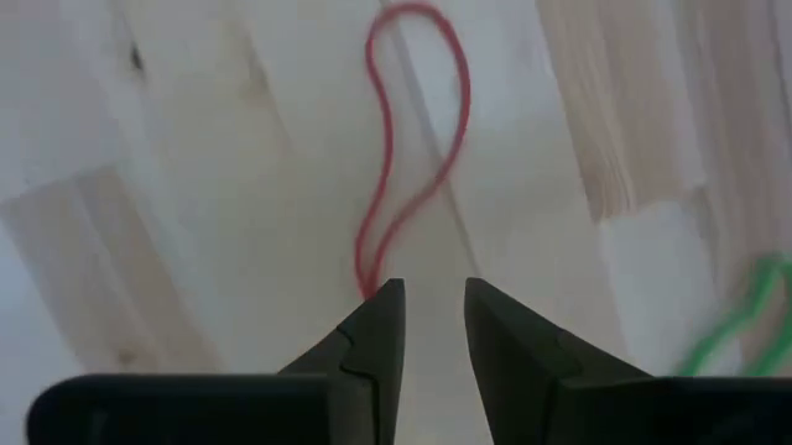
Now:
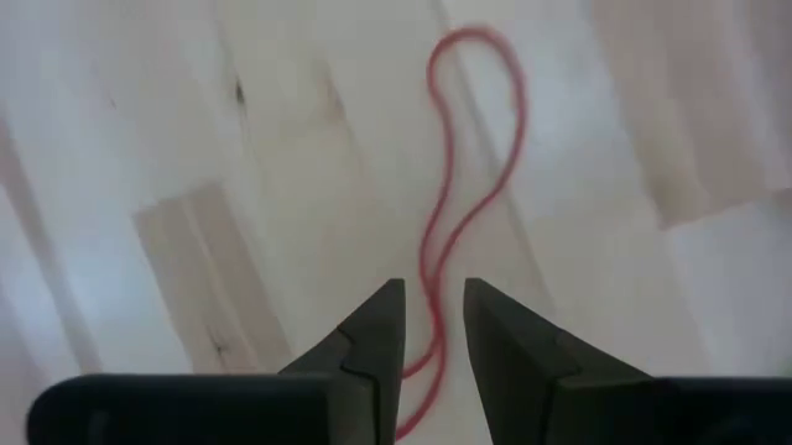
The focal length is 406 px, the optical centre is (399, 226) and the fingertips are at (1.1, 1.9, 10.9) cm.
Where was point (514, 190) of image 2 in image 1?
[455, 184]
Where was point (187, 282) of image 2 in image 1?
[75, 282]
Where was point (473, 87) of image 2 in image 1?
[414, 67]
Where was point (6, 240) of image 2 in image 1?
out of view
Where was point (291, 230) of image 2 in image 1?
[205, 222]
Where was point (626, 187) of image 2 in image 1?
[563, 180]
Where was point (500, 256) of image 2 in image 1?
[439, 250]
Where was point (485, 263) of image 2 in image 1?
[422, 257]
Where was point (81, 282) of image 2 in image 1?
out of view
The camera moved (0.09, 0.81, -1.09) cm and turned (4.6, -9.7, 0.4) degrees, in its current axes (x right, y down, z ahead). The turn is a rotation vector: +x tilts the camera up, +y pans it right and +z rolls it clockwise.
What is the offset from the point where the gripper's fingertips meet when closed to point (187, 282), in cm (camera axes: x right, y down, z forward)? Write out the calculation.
Same point in image 1: (75, 282)
Lens distortion: small
Corrected for the turn = (75, 282) rotated by (-4.6, 9.7, -0.4) degrees = (172, 310)
Disparity in y = 310 - 282 = 28 px
Pixels from centre = 310 - 226 = 84 px
Depth = (focal length * move down - pixels from centre * move ahead) / disparity = (406 * 0.81 - 84 * (-1.09)) / 28 = (328.86 - (-91.56)) / 28 = 420.42 / 28 = 15.0 cm
Right of the camera = (x - centre x) * depth / focal length = (187 - 399) * 15.0 / 406 = -7.8 cm
Down from the camera = (y - centre y) * depth / focal length = (282 - 226) * 15.0 / 406 = 2.1 cm
Offset = (right, down, depth) - fingertips = (-7.8, 2.1, 15.0) - (1.1, 1.9, 10.9) = (-8.9, 0.2, 4.1) cm
Between the fingers? no
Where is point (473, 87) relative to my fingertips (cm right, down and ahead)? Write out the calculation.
Same point in image 1: (414, 67)
Lens distortion: small
Corrected for the turn = (414, 67) rotated by (-4.6, 9.7, -0.4) degrees = (482, 100)
Disparity in y = 100 - 87 = 13 px
Pixels from centre = 100 - 226 = -126 px
Depth = (focal length * move down - pixels from centre * move ahead) / disparity = (406 * 0.81 - (-126) * (-1.09)) / 13 = (328.86 - 137.34) / 13 = 191.52 / 13 = 14.7 cm
Right of the camera = (x - centre x) * depth / focal length = (473 - 399) * 14.7 / 406 = 2.7 cm
Down from the camera = (y - centre y) * depth / focal length = (87 - 226) * 14.7 / 406 = -5.0 cm
Offset = (right, down, depth) - fingertips = (2.7, -5.0, 14.7) - (1.1, 1.9, 10.9) = (1.6, -6.9, 3.8) cm
Between the fingers? no
